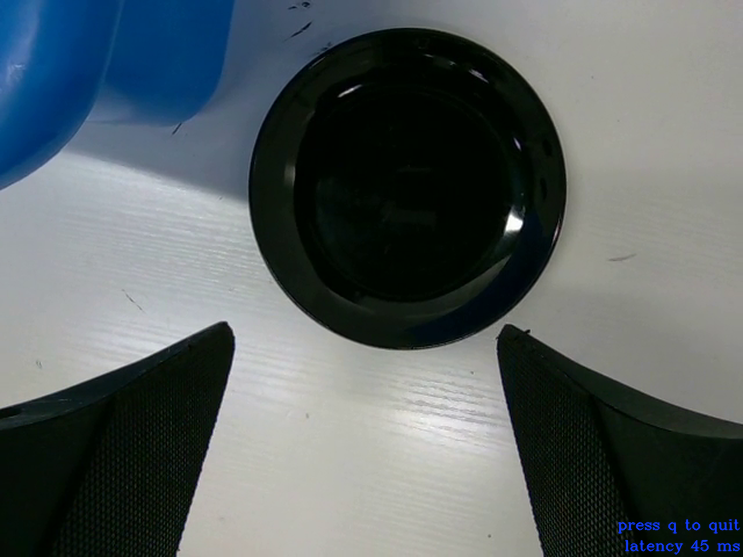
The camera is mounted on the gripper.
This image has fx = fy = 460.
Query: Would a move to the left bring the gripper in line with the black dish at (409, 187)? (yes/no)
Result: no
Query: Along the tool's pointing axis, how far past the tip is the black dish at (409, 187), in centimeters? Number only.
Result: 9.6
